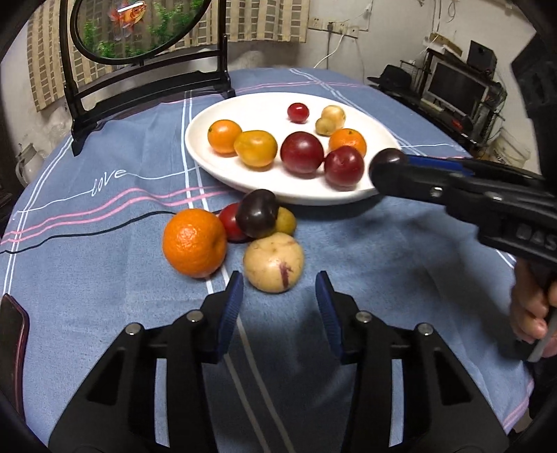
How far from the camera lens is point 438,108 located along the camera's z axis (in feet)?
2.629

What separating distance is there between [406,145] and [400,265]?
22.3 centimetres

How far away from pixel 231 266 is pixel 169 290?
4.9 centimetres

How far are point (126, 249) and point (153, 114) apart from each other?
0.307 m

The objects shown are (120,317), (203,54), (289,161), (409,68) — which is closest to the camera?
(120,317)

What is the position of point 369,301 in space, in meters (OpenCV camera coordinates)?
(0.064, 0.056, 0.134)

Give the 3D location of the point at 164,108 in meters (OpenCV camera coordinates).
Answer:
(-0.226, -0.223, 0.340)

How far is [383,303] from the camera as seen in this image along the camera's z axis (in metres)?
0.132

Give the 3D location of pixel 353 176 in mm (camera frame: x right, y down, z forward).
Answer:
(66, -39, 176)

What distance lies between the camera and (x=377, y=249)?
163mm

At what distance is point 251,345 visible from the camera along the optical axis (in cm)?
11.2

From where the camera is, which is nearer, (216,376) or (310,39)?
(216,376)

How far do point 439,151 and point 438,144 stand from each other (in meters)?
0.034

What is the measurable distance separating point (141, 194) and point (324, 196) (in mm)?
165

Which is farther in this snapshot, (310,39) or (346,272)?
(310,39)

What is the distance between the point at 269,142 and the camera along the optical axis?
19.0cm

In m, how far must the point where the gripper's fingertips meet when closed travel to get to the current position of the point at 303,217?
0.067

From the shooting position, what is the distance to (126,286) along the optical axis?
0.409 feet

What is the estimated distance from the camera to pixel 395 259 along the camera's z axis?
0.155 metres

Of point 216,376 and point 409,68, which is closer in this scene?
point 216,376

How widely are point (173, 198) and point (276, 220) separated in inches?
4.39

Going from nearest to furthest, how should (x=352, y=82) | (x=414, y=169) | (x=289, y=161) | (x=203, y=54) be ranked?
(x=414, y=169)
(x=289, y=161)
(x=203, y=54)
(x=352, y=82)

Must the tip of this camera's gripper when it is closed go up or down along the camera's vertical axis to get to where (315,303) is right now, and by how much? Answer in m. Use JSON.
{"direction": "down", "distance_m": 0.020}

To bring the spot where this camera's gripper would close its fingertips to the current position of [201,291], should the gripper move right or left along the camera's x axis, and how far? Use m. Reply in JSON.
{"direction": "left", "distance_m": 0.052}

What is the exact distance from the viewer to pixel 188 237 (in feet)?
0.383

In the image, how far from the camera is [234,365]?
0.103 meters

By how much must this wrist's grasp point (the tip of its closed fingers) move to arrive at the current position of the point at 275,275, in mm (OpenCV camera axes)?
(-1, -3, -9)
